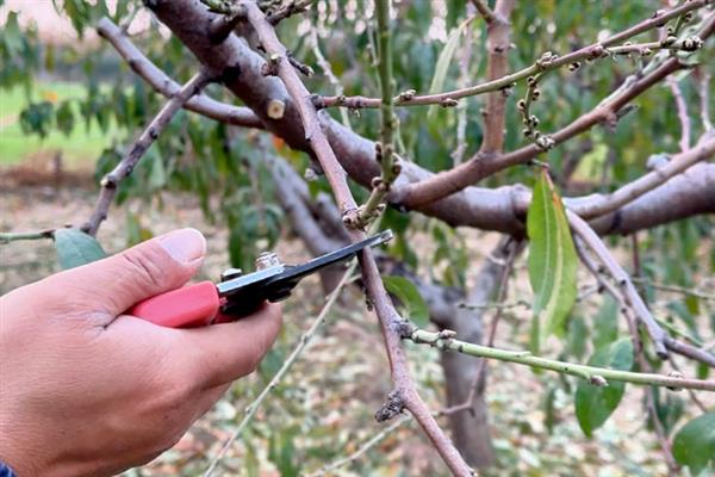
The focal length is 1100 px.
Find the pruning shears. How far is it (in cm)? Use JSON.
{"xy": [241, 290], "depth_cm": 52.4}
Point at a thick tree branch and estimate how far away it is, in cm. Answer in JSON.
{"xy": [171, 85], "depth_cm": 69.5}
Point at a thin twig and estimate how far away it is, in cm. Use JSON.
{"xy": [533, 150], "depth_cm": 61.3}
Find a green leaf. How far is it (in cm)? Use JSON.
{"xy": [548, 261], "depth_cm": 61.1}
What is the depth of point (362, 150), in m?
0.671
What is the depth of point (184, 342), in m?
0.516
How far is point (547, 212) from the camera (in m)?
0.603
